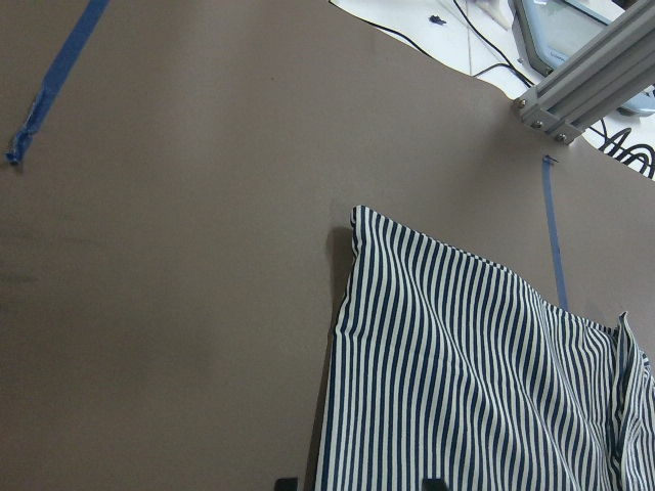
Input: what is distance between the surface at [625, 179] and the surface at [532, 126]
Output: 0.150 m
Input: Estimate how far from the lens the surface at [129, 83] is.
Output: 0.292 m
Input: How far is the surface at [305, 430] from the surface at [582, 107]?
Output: 0.390 m
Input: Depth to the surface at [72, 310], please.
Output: 0.227 m
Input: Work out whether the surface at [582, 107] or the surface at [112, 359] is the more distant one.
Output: the surface at [582, 107]
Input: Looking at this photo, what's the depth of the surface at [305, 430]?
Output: 0.255 m
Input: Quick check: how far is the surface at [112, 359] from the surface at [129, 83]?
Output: 0.169 m
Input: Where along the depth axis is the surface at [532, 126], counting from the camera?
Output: 0.470 m
